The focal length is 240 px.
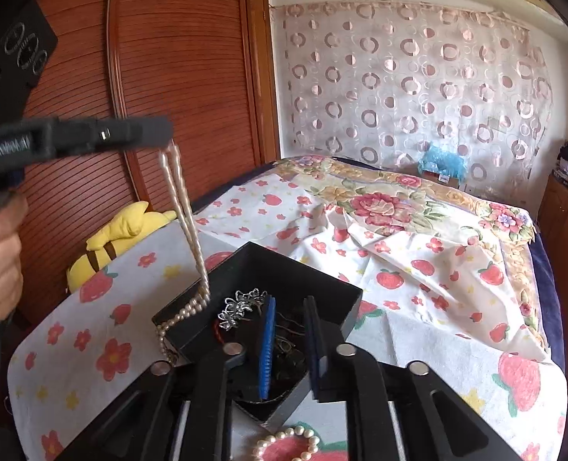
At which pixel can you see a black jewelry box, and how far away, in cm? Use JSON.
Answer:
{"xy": [328, 289], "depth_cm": 19.2}

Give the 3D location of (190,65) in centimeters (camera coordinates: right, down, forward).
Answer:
(-39.1, -69.8, 75.5)

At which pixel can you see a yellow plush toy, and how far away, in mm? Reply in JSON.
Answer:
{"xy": [117, 236], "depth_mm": 520}

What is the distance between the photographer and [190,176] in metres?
0.96

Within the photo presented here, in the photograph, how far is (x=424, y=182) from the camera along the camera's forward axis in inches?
41.65

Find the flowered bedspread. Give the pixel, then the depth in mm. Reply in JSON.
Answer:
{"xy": [386, 201], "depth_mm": 967}

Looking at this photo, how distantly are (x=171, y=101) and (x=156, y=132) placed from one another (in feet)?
2.91

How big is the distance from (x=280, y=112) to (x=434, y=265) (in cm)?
196.5

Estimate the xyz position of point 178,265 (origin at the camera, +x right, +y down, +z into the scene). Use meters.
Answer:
(-0.148, 0.047, 0.309)

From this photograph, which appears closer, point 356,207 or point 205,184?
point 356,207

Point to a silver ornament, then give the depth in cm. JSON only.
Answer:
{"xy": [242, 307], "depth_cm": 22.7}

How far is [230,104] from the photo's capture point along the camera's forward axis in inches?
39.97

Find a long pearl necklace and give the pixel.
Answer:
(186, 216)

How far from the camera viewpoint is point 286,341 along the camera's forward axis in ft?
0.62

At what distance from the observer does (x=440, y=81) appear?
1.17 meters

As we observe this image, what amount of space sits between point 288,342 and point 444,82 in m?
1.92

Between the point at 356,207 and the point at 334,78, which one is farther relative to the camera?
the point at 334,78

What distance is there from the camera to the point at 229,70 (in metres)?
0.93

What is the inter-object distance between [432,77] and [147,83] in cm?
175.8

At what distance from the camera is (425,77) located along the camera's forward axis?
4.023ft

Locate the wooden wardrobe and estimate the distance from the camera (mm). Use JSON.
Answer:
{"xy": [155, 82], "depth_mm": 668}

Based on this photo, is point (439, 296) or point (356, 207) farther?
point (356, 207)

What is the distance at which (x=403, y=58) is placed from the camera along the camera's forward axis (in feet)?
4.04
